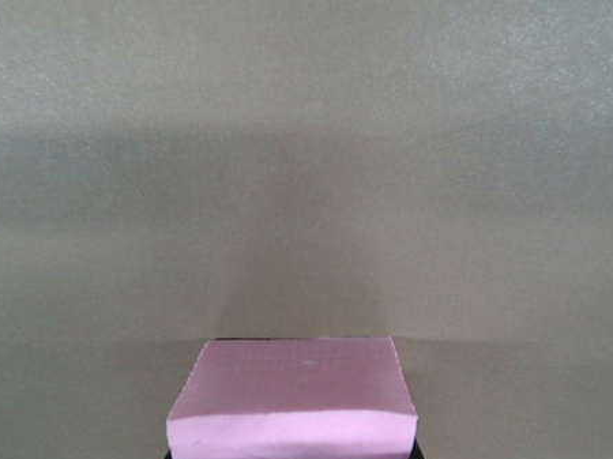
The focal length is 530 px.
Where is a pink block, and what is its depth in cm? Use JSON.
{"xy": [292, 431], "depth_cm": 12.7}
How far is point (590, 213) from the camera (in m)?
0.170
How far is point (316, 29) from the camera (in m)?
0.159
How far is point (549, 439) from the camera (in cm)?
19.0
